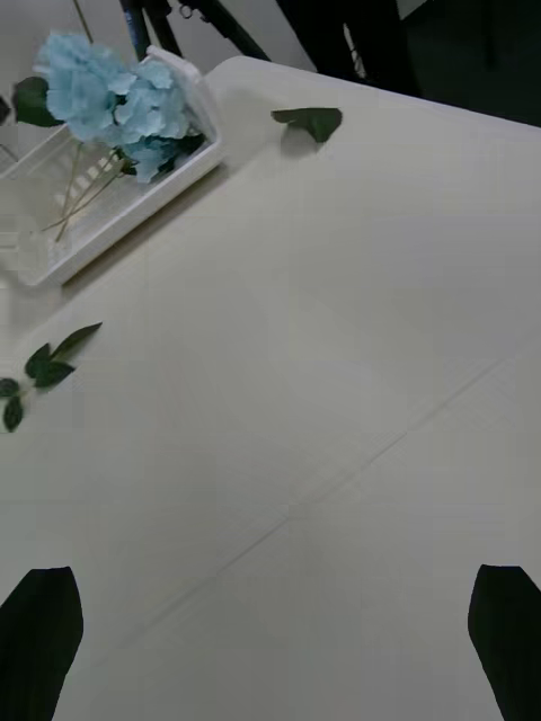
**Question:** What's the range from the camera to the blue flowers located at (118, 97)?
**Answer:** Approximately 604 mm

**Question:** What's the range from the camera to the point at (70, 39)?
**Answer:** Approximately 593 mm

**Question:** What is the true 3D distance from the blue flowers located at (118, 97) to the point at (294, 193)?
**Answer:** Approximately 311 mm

**Question:** Work out how far the point at (227, 518) is from the camera's viewpoint.
**Answer:** Approximately 309 mm

